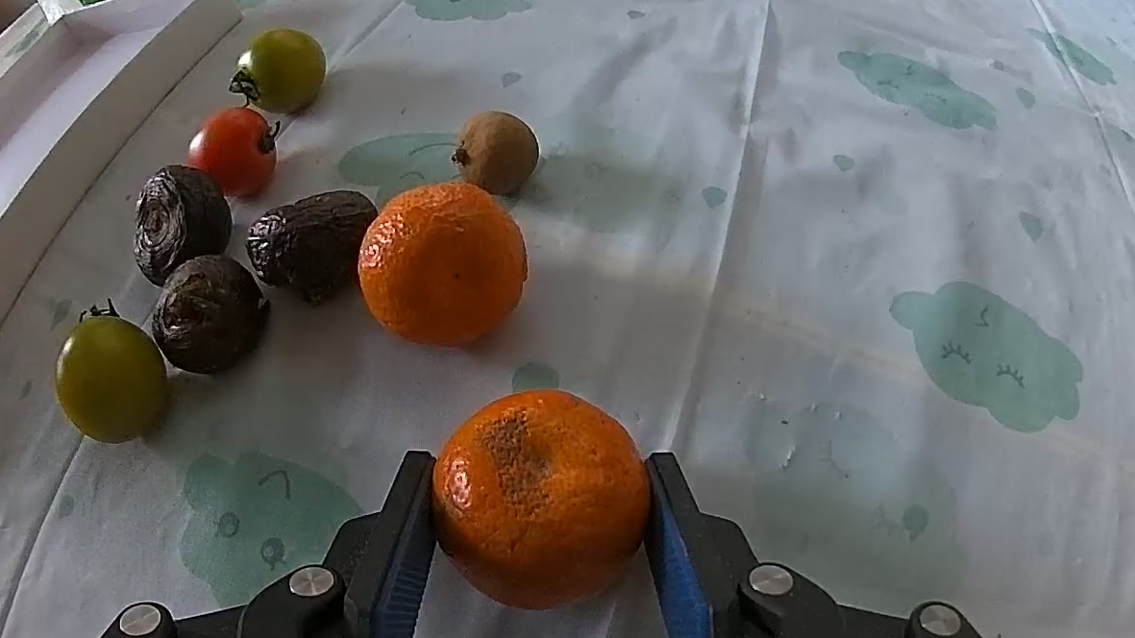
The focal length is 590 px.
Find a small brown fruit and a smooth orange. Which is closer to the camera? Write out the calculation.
Small brown fruit: at (495, 157), depth: about 16.0 cm
Smooth orange: at (538, 507), depth: about 9.6 cm
Comparison: 9.6 < 16.0
Closer to the camera: smooth orange
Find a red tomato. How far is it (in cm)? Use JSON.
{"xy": [234, 143], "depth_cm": 17.3}
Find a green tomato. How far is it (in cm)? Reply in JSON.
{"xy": [111, 374], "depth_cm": 12.7}
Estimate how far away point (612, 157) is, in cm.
18.0
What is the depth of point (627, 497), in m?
0.10
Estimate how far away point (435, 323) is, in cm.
13.2
